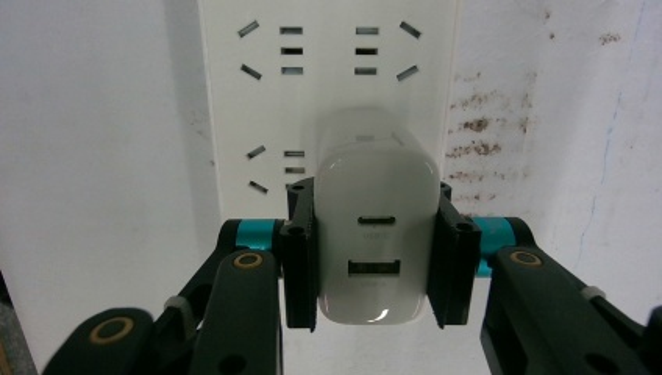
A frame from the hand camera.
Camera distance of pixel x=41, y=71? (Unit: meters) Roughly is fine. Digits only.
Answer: 0.14
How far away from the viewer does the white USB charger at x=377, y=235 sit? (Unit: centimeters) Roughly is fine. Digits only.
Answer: 9
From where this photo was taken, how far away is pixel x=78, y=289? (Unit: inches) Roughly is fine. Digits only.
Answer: 7
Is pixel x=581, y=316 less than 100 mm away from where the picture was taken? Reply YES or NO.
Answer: YES
